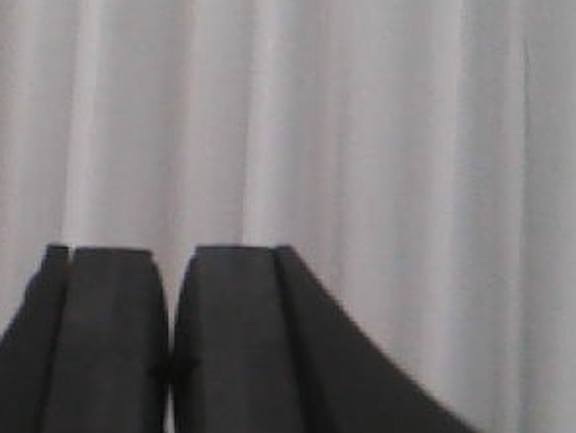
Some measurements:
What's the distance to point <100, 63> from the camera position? 74.8 cm.
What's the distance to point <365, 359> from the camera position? 9.2 cm.
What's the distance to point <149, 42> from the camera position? 75.7 cm.
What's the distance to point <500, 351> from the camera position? 79.9 cm.
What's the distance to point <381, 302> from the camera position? 77.6 cm.
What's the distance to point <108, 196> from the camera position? 75.1 cm.
